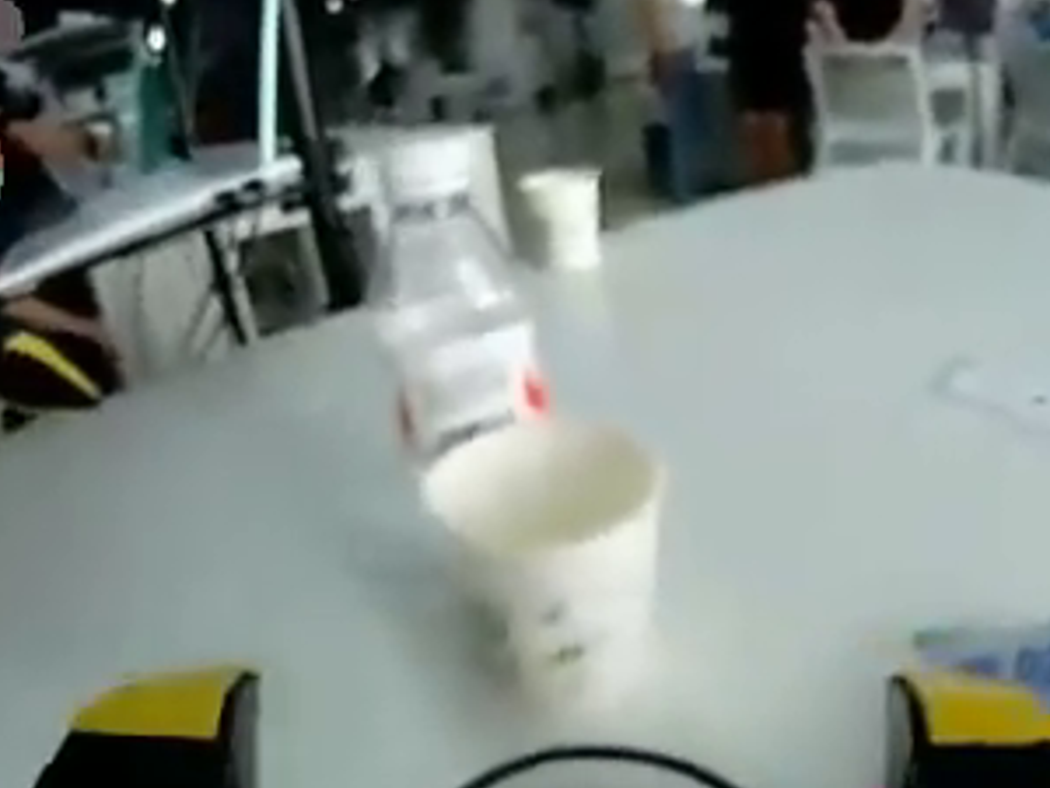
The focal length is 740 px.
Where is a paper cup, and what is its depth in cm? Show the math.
Position in the image: (547, 502)
Edge pixels: (514, 429), (637, 666)
Apparent size = √((637 − 514)² + (666 − 429)²) = 267 px
True size ≈ 8.9 cm
Distance from the camera = focal length × true size ÷ apparent size = 740 × 8.9 ÷ 267 = 24.7 cm
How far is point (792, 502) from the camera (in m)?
0.321
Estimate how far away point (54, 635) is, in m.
0.281
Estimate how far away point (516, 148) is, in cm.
475.9
